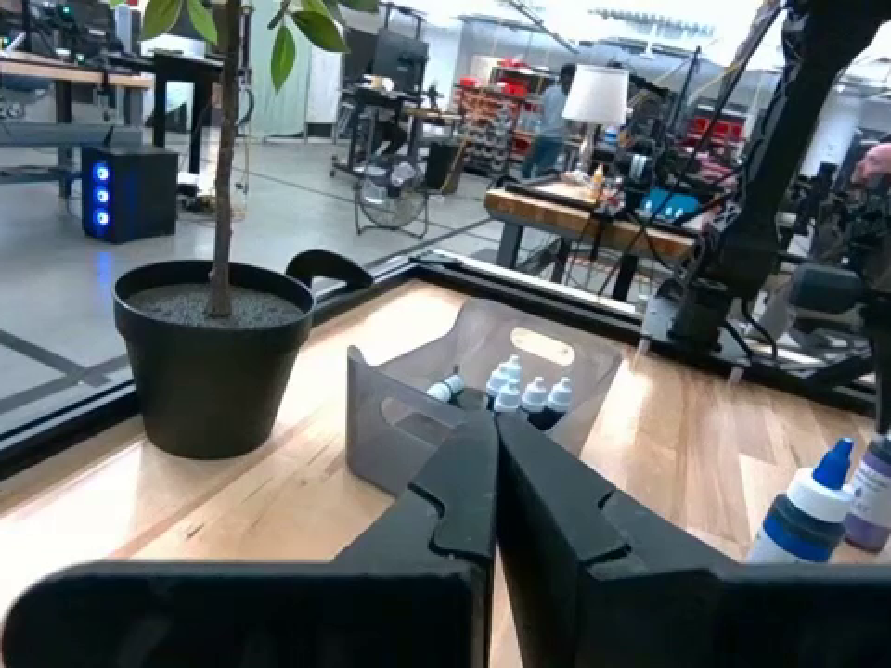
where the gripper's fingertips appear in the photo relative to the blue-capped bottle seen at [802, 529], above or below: above
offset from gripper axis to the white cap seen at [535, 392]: 0.06m to the right / 0.14m down
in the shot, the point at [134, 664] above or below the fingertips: below
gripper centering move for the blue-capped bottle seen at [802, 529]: 0.17m to the right / 0.14m down
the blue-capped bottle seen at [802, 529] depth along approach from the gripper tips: 0.16m
